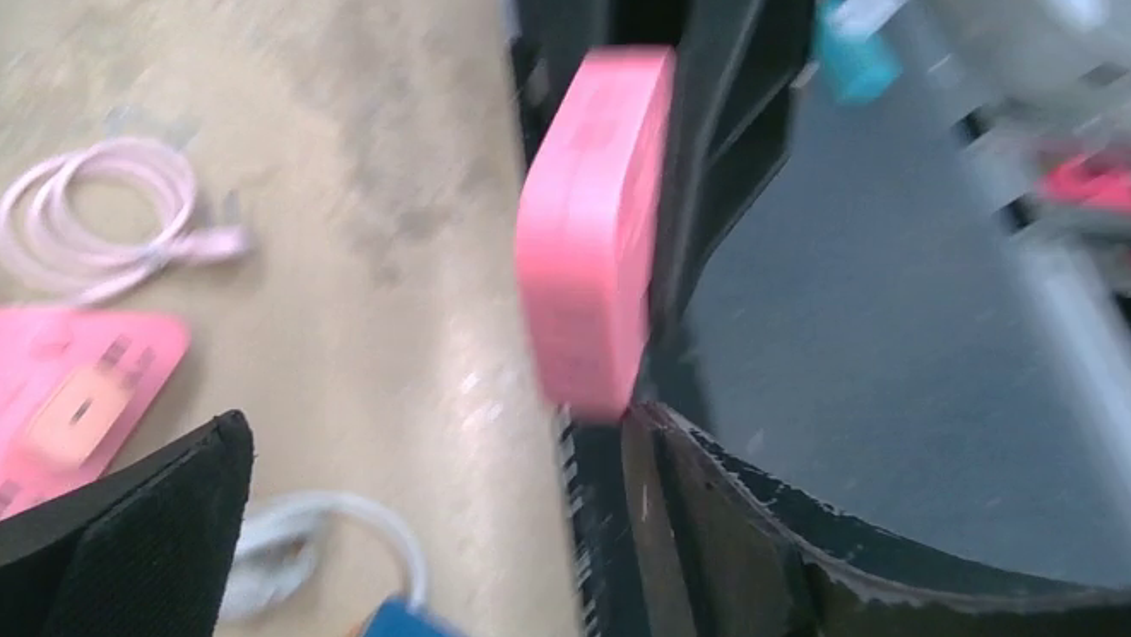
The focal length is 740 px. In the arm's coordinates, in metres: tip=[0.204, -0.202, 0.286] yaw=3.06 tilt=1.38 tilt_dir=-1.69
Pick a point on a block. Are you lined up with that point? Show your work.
Block: at (589, 223)
Going straight down, the gripper lands at: (335, 609)
Gap right in the picture ≈ 0.011 m
Gap up in the picture ≈ 0.014 m
Picture right, in the arm's axes = (cos(yaw), sin(yaw)) = (cos(3.06), sin(3.06)) = (-0.997, 0.082)
Picture up, in the arm's axes = (-sin(yaw), cos(yaw)) = (-0.082, -0.997)
Move = gap right * picture right + gap up * picture up = 0.011 * (-0.997, 0.082) + 0.014 * (-0.082, -0.997) = (-0.012, -0.013) m
Goal = tip + move = (0.204, -0.202) + (-0.012, -0.013) = (0.192, -0.215) m
Distance to move = sqrt((-0.012)^2 + (-0.013)^2) = 0.018 m
Lined up (within 0.02 m)? 0.018 < 0.02, so yes
